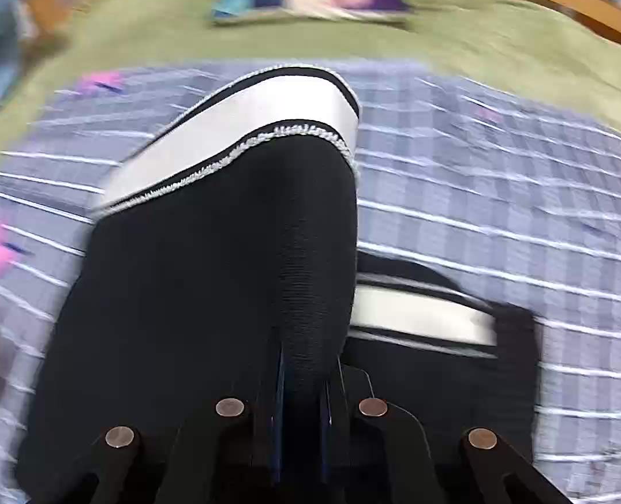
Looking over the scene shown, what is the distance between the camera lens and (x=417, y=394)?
205mm

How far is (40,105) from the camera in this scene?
48.7cm

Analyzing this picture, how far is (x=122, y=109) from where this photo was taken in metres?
0.43

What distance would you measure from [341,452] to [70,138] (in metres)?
0.51

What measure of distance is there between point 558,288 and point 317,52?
449 mm

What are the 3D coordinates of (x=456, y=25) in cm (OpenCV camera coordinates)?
(27.6, -41.9, 52.4)

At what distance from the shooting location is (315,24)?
0.52 meters

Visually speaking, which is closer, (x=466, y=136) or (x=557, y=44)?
(x=466, y=136)

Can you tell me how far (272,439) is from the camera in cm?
7.1

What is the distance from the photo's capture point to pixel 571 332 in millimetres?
248

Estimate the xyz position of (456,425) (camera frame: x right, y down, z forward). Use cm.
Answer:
(8.9, 10.6, 18.6)

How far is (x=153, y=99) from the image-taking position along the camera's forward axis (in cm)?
42.9

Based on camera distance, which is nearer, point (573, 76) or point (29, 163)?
point (29, 163)

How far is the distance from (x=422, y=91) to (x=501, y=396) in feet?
1.13

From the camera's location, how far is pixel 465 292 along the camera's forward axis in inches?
10.94

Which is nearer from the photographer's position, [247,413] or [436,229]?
[247,413]

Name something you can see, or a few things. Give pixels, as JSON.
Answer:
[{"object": "pants", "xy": [206, 288]}]

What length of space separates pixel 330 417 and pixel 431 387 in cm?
15.3
